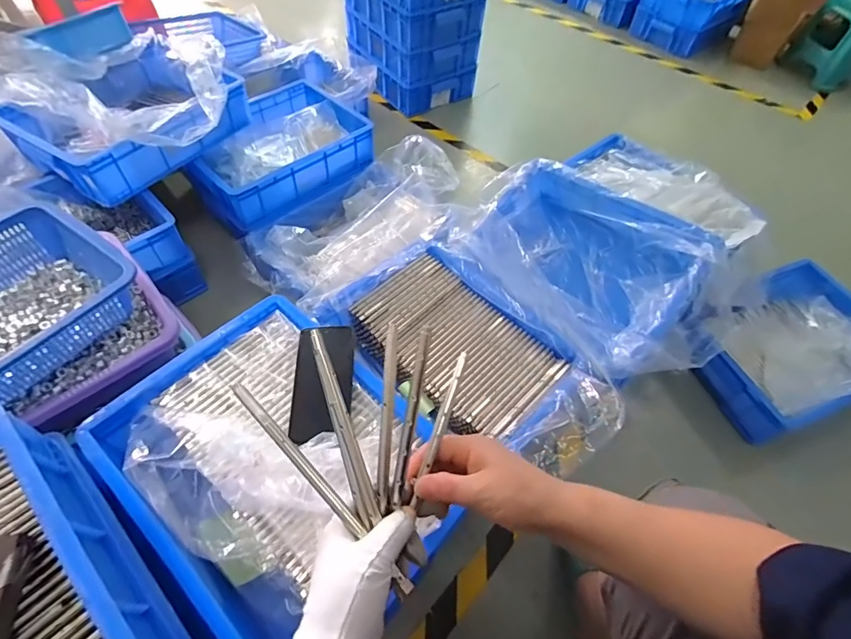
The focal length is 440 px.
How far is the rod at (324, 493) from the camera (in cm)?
33.4
